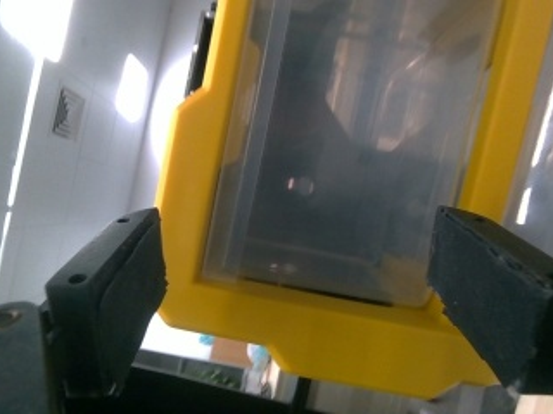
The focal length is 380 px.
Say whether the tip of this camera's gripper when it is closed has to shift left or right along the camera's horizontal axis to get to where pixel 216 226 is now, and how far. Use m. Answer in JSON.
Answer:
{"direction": "left", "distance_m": 0.023}

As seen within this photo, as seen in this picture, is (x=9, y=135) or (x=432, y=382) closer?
(x=432, y=382)

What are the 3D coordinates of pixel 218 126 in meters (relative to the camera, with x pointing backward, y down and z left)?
(-0.114, -0.025, 0.018)

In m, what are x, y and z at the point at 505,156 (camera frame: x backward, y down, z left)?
(-0.124, -0.017, -0.074)

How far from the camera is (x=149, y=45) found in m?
3.45

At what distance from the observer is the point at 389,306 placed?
129 mm

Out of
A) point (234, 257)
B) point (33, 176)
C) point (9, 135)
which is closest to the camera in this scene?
point (234, 257)

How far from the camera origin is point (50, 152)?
2.48 metres

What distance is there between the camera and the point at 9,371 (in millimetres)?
49

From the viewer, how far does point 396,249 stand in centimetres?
12.9

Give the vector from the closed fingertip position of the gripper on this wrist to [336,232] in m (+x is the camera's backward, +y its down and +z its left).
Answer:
(-0.012, 0.001, -0.015)

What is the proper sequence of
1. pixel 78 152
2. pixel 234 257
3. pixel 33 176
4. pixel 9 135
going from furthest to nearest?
pixel 78 152 > pixel 33 176 > pixel 9 135 > pixel 234 257

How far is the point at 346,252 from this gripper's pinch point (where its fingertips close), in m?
0.02

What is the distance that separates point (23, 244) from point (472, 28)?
2.86 metres

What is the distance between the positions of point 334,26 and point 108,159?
11.149 feet

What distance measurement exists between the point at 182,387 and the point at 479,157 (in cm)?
103.0

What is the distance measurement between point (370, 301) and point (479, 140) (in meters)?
0.07

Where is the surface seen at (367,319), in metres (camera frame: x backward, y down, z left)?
(-0.120, 0.036, -0.028)

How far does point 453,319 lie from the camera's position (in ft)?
0.30

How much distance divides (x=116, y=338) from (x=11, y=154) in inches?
103.11

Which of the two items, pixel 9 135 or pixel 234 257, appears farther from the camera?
pixel 9 135

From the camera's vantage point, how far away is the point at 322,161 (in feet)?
0.41

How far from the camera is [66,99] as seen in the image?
253.5cm

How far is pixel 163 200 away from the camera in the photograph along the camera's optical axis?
11.4cm

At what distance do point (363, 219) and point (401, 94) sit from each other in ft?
0.14

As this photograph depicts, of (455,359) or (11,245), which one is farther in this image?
(11,245)

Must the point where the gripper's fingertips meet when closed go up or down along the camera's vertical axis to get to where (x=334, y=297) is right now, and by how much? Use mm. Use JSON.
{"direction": "down", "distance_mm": 23}
